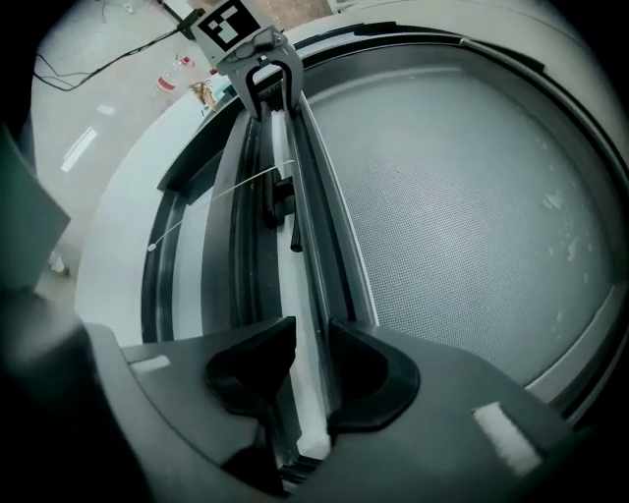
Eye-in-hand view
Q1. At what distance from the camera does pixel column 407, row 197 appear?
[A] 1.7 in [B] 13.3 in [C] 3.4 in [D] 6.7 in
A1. D

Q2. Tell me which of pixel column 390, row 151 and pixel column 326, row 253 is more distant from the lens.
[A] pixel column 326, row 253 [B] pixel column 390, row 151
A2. B

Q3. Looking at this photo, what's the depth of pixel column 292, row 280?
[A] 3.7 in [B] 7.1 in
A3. B

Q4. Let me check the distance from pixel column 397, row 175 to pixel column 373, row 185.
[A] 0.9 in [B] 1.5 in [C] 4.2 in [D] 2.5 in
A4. B

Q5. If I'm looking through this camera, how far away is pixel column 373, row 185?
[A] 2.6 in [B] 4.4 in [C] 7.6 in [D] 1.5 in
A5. C

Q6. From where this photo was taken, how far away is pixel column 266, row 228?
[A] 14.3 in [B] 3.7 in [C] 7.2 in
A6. C

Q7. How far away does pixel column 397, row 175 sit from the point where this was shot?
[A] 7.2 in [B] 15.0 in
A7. A

